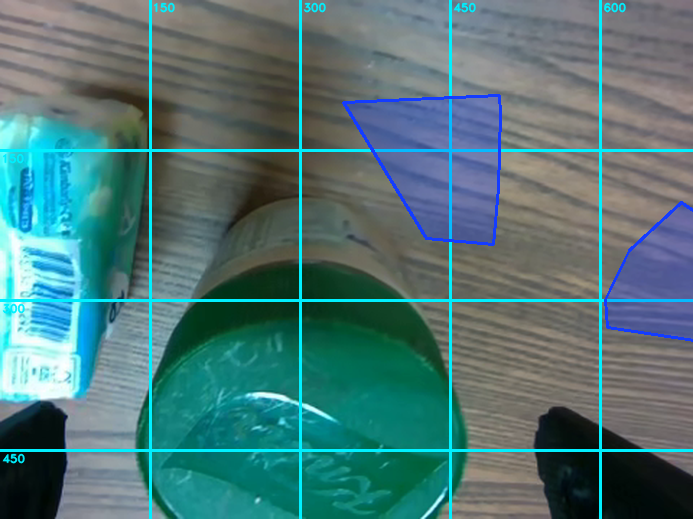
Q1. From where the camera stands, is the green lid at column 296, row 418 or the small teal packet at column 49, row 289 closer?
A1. The green lid

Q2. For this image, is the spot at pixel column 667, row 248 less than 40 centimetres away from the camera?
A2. Yes

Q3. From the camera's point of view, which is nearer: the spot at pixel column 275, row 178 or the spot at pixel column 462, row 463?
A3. The spot at pixel column 462, row 463

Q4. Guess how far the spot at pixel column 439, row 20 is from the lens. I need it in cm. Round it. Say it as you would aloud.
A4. Fourteen centimetres

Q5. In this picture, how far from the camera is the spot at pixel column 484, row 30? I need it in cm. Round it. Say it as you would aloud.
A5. Fourteen centimetres

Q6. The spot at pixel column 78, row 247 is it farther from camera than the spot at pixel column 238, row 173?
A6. No

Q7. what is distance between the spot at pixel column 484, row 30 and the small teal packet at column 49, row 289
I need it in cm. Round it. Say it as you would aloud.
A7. Fourteen centimetres

